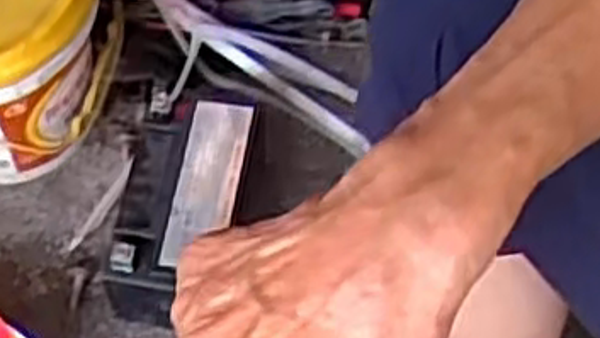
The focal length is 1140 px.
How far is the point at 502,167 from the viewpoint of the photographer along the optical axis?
353 millimetres

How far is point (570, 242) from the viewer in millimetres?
443

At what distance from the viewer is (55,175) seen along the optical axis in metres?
0.888

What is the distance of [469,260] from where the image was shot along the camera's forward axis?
34.7cm

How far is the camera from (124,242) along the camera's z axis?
2.480 feet

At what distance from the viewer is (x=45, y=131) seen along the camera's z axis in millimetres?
842

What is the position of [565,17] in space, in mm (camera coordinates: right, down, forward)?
(83, -48, 375)

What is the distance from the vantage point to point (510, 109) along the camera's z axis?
14.29 inches

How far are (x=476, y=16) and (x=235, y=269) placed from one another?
13.7 centimetres

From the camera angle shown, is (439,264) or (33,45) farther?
(33,45)

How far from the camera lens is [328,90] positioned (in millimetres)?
902

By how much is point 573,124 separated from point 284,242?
97 millimetres

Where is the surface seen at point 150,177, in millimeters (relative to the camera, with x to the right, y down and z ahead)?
(-104, 6, 794)

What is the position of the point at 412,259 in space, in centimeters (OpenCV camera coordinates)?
(3.3, 2.7, 34.6)

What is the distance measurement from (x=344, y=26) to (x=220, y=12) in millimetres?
103

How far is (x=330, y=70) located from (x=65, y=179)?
0.748 feet

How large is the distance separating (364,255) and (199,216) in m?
0.438

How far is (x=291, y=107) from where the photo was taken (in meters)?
0.904

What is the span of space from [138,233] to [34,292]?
0.420 feet

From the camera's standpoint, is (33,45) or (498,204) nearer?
(498,204)
